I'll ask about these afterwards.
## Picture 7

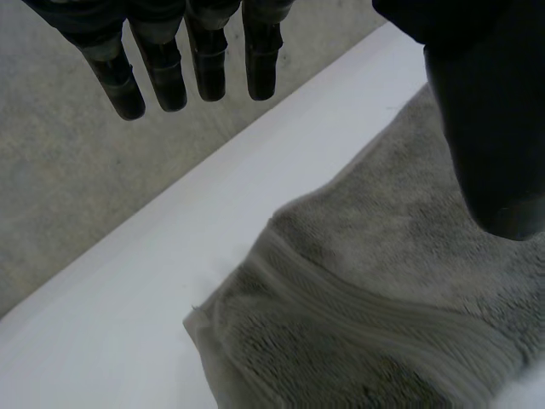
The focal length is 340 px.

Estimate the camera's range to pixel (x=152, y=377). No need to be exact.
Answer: Approximately 27 cm.
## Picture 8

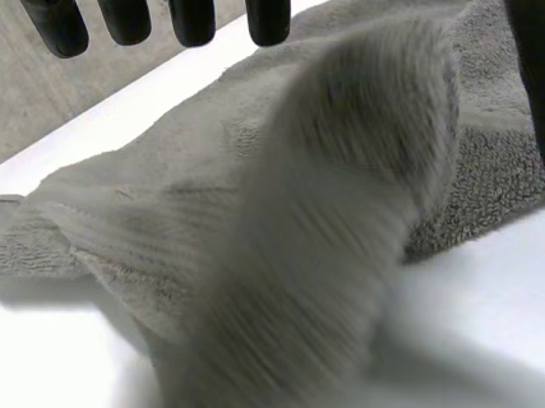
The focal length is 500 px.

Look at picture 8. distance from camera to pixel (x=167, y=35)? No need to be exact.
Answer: 75 cm or so.
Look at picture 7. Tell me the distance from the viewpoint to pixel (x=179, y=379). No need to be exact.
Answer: Around 25 cm.
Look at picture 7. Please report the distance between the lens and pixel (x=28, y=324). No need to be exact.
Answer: 50 cm or so.
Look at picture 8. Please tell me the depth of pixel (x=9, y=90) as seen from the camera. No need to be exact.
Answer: It's roughly 65 cm from the lens.
